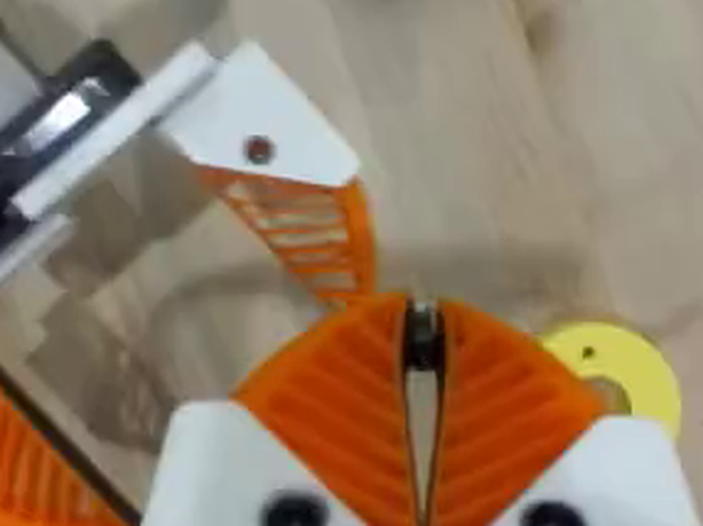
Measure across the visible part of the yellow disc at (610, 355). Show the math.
True size ≈ 7.1 cm
Opposite edges: (569, 325), (680, 407)
Size in the image = √((680 - 569)² + (407 - 325)²) = 138 px
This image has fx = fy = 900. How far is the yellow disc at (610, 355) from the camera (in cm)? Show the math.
Distance = focal length · true size / size in the image = 900 · 7.1 / 138 = 46.3 cm
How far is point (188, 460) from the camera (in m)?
0.141
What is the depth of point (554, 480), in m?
0.143
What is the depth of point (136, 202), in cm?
45.0
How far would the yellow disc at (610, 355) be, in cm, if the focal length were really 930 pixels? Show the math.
Distance = focal length · true size / size in the image = 930 · 7.1 / 138 = 47.8 cm
